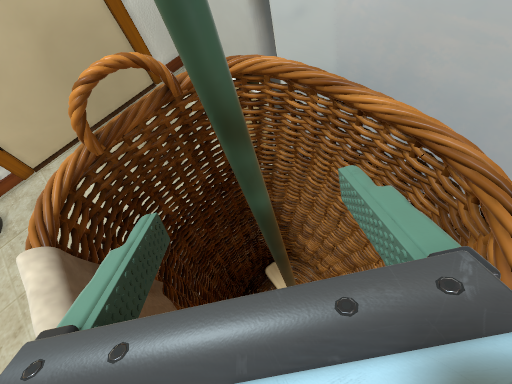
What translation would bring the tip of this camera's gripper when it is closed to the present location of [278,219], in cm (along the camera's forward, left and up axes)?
(55.3, -6.2, -6.4)

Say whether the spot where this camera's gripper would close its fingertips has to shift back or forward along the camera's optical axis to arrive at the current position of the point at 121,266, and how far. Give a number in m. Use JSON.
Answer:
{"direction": "back", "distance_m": 0.040}

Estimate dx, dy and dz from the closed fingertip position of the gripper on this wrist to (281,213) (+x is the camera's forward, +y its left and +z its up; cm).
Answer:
(52.1, -6.7, -4.6)

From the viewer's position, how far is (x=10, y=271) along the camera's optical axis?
1.146 metres

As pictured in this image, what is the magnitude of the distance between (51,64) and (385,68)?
151.1 cm

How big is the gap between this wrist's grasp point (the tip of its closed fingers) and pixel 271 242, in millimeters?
192

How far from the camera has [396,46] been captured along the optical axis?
0.984 feet

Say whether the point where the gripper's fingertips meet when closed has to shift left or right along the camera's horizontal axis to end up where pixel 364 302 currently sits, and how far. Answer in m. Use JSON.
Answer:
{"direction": "right", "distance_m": 0.026}

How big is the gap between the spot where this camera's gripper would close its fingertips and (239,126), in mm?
53

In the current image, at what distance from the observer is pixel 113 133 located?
33.2 centimetres

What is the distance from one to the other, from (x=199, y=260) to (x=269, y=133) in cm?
33.2

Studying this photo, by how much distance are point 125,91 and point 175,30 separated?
168.0cm

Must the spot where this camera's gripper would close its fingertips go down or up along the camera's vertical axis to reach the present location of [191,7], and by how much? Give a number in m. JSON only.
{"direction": "up", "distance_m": 0.084}

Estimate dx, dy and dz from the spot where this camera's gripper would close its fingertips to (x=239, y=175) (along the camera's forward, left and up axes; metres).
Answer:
(0.060, 0.009, 0.021)

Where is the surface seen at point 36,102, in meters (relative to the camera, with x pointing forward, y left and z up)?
(1.298, 1.052, 0.429)

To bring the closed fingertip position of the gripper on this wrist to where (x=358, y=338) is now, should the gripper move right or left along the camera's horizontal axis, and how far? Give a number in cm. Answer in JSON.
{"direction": "right", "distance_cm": 2.2}

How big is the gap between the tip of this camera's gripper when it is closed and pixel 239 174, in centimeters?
6.3

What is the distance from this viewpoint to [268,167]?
52.1 centimetres

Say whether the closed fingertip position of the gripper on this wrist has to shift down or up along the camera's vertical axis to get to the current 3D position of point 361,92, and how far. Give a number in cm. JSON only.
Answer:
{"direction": "up", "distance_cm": 11.0}

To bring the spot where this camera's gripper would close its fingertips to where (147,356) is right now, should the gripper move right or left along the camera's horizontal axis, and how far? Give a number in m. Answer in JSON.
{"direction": "left", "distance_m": 0.019}
